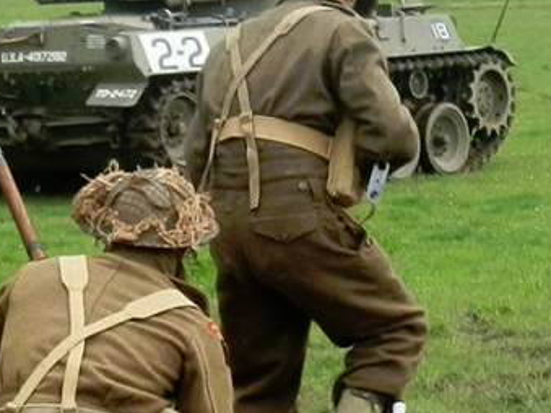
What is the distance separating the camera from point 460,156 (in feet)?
78.0

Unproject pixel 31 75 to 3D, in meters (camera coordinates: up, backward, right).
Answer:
(1.14, -20.82, -2.13)

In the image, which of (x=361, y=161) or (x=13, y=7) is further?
(x=13, y=7)

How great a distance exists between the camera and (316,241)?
7.61 m

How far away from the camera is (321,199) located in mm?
7671

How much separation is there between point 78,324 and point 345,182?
2101 mm

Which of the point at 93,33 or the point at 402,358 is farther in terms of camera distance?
the point at 93,33

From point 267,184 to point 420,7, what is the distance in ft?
54.0

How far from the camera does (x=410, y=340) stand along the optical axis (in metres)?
7.81

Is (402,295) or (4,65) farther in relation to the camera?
(4,65)

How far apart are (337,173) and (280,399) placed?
874mm

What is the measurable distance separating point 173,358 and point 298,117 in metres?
2.04

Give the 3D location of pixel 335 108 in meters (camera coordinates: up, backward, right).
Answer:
(0.32, -7.80, 0.20)

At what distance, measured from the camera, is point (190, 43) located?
20.7m

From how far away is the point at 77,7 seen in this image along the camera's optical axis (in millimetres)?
47311

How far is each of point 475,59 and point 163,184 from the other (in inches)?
720

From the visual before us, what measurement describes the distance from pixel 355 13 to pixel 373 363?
121 cm

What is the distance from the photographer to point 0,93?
2114 centimetres

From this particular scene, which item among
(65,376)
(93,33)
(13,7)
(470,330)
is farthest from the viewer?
(13,7)

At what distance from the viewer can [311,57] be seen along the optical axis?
25.5 feet

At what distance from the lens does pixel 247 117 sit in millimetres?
7777

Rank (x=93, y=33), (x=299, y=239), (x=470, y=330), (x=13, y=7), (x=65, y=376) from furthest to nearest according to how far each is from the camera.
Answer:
(x=13, y=7) > (x=93, y=33) > (x=470, y=330) > (x=299, y=239) > (x=65, y=376)

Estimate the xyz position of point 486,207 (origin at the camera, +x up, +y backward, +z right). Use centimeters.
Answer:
(-1, -2012, 179)
